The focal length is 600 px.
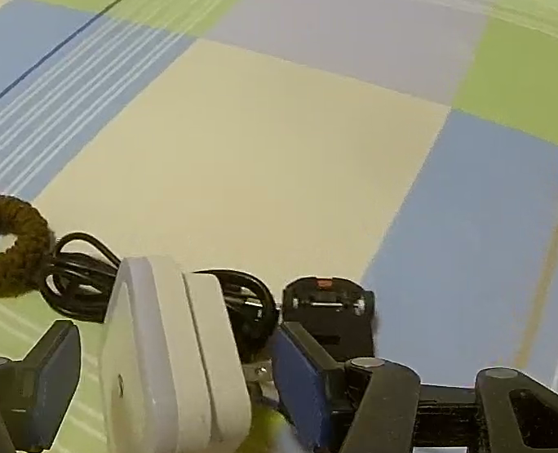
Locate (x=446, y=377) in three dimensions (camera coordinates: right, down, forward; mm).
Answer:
(61, 54, 210)

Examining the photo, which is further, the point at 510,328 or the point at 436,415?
the point at 510,328

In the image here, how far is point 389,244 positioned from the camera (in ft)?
0.811

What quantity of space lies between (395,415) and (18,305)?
0.190 metres

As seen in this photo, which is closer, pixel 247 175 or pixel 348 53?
pixel 247 175

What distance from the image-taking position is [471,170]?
0.890 ft

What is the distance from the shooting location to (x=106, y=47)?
33.1 centimetres

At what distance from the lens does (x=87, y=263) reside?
0.224 m

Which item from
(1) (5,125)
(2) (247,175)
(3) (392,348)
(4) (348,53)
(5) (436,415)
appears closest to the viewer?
(5) (436,415)

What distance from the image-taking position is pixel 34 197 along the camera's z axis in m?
0.263

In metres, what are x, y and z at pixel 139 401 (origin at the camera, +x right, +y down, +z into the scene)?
(-0.034, 0.045, 0.149)

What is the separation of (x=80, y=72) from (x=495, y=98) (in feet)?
0.738

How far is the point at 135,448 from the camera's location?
0.146m

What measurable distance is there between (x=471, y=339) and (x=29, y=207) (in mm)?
184

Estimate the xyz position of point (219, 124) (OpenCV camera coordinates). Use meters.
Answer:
(-0.028, -0.049, 0.290)

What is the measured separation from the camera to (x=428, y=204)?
25.9 centimetres

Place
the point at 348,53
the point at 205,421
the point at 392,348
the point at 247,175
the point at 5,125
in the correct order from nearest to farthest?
the point at 205,421 < the point at 392,348 < the point at 247,175 < the point at 5,125 < the point at 348,53

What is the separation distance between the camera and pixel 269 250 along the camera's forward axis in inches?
9.67

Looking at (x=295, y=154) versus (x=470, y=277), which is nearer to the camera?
(x=470, y=277)

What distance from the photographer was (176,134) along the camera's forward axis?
28.6 cm

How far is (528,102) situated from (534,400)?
0.822 feet

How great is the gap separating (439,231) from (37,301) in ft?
0.548

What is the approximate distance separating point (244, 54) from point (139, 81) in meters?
0.059
